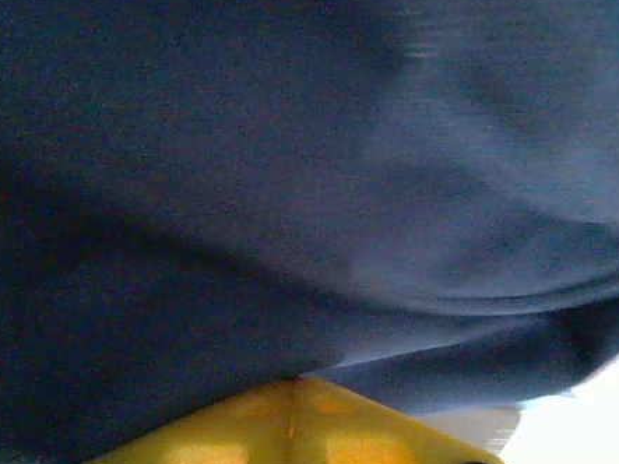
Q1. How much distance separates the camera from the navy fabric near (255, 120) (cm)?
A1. 7.0 centimeters

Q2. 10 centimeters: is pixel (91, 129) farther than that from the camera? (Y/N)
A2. N

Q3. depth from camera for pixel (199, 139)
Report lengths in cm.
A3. 6.8 centimeters

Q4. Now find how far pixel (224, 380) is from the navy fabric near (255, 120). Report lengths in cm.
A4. 4.0 centimeters

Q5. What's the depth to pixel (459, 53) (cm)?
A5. 7.6 centimeters

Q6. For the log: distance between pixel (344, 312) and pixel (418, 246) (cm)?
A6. 1.7 centimeters

